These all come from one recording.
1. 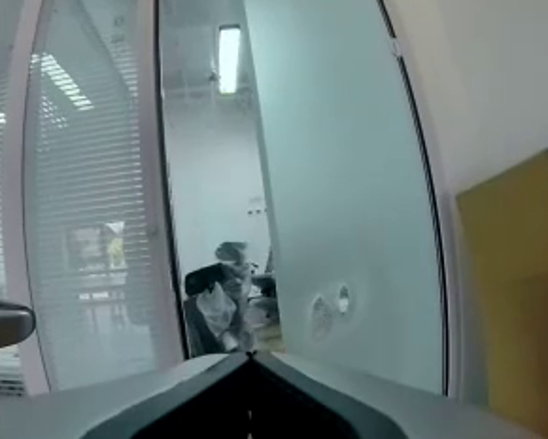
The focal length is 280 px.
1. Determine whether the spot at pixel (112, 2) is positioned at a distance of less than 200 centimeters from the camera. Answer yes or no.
Yes.
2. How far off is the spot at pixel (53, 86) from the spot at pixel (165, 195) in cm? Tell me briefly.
It comes to 50.0 centimeters.
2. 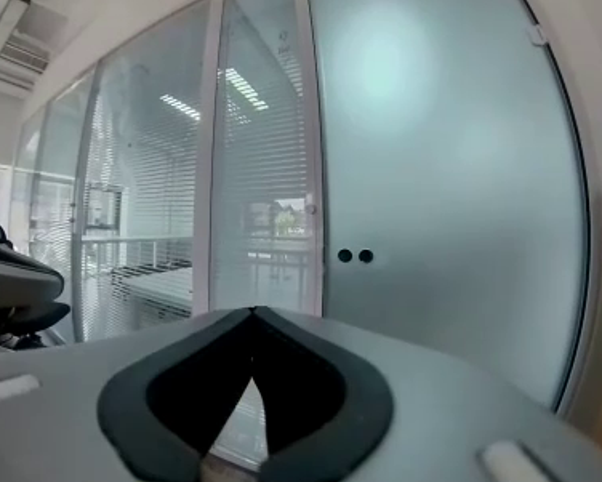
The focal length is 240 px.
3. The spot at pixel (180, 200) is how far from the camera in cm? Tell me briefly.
Roughly 87.4 centimeters from the viewpoint.
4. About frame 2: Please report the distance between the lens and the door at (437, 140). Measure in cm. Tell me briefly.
Roughly 63.3 centimeters from the viewpoint.
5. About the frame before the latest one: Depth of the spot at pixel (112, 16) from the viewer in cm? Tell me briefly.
I'd estimate 70.9 centimeters.
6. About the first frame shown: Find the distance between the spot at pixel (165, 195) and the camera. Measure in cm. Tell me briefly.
The spot at pixel (165, 195) sits about 72.0 centimeters away.
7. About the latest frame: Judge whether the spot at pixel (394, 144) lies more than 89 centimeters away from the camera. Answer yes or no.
No.
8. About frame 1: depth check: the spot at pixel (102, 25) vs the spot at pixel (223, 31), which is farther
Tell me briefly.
The spot at pixel (223, 31) is the more distant one.
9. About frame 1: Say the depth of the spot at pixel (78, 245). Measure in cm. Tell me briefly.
Roughly 67.0 centimeters.
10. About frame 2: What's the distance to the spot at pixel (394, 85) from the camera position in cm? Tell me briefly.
Roughly 64.7 centimeters.
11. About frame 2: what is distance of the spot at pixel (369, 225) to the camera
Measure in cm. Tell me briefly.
Estimated at 71.1 centimeters.
